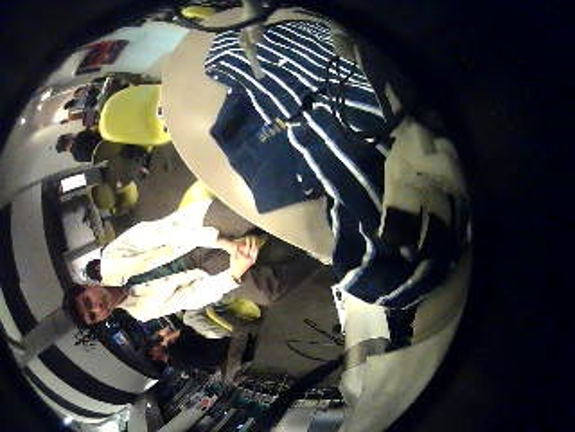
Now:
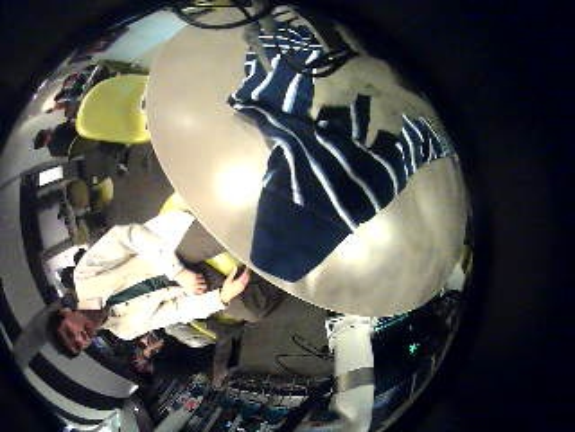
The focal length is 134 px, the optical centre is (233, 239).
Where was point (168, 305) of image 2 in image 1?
[184, 288]
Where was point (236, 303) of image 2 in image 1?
[249, 284]
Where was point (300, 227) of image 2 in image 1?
moved
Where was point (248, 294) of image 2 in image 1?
[262, 276]
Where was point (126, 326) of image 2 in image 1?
[144, 307]
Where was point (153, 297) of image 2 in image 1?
[172, 280]
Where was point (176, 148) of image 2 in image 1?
[189, 135]
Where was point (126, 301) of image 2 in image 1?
[147, 282]
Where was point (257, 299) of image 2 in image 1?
[271, 282]
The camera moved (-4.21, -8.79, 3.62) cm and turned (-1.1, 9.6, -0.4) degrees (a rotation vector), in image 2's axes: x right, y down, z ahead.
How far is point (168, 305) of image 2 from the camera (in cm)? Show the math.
Same point in image 1: (184, 288)
Lens distortion: too large to triangulate
Depth ≈ 55.7 cm
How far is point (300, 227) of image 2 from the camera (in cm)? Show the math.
Same point in image 1: it moved, so can't triangulate
Depth ≈ 10.0 cm
